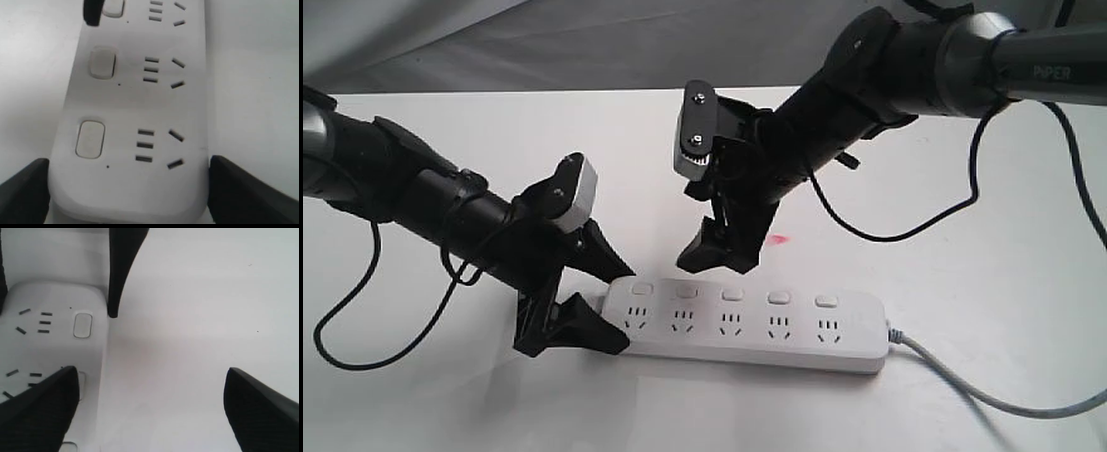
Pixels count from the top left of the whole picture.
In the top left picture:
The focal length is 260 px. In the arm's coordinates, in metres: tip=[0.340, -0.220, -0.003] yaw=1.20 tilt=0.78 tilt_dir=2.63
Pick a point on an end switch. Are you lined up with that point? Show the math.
End switch: at (90, 139)
Where the gripper would land if it went straight down: (130, 186)
Gap right in the picture ≈ -0.019 m
Gap up in the picture ≈ 0.018 m
Picture right, in the arm's axes = (cos(yaw), sin(yaw)) = (cos(1.20), sin(1.20)) = (0.362, 0.932)
Picture up, in the arm's axes = (-sin(yaw), cos(yaw)) = (-0.932, 0.362)
Move = gap right × picture right + gap up × picture up = -0.019 × (0.362, 0.932) + 0.018 × (-0.932, 0.362) = (-0.024, -0.011) m
New position = tip + move = (0.340, -0.220) + (-0.024, -0.011) = (0.316, -0.231) m
Distance to move = √((-0.024)² + (-0.011)²) = 0.026 m
Lined up (within 0.02 m)? 0.026 ≥ 0.02, so no
